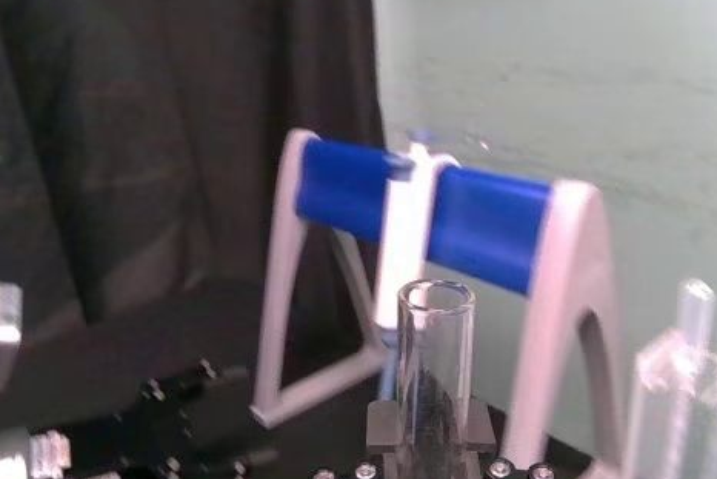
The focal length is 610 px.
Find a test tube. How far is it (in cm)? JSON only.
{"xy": [423, 298], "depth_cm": 14.2}
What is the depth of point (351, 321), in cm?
99.7
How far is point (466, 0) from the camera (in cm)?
81.4
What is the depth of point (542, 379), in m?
0.355
